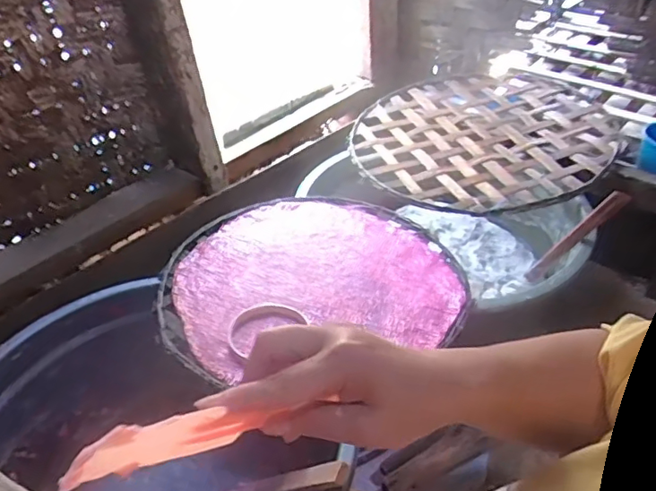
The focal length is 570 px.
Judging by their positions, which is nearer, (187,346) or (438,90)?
(187,346)

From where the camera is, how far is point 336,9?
4.419 ft

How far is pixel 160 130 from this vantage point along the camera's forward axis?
94.8 centimetres

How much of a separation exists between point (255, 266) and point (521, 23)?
0.690 meters

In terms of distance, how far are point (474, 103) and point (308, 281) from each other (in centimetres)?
52.6

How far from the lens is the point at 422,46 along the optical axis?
1.140m

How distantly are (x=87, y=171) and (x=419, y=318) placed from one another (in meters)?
0.583

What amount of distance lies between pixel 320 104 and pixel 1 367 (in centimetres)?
72.9

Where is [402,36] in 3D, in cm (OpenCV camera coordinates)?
(15.0, -41.9, 114.0)

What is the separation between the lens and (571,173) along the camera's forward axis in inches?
32.16

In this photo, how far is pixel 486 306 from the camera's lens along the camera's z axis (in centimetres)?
64.5

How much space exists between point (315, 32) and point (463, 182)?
2.634 ft

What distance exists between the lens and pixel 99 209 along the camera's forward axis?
36.47 inches

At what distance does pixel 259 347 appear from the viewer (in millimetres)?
310

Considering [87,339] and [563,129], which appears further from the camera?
[563,129]

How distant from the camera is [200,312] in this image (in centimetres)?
64.9

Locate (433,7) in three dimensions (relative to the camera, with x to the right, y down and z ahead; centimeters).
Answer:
(19.9, -45.0, 107.6)

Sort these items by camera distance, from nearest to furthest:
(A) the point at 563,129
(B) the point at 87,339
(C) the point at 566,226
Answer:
(B) the point at 87,339
(C) the point at 566,226
(A) the point at 563,129

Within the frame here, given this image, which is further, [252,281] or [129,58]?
[129,58]

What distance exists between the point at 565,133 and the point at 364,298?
0.467 m

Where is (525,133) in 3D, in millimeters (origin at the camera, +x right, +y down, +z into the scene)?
(316, -179, 911)

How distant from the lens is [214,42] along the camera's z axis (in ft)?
5.225

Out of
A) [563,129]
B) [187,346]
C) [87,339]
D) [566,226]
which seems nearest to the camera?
[187,346]
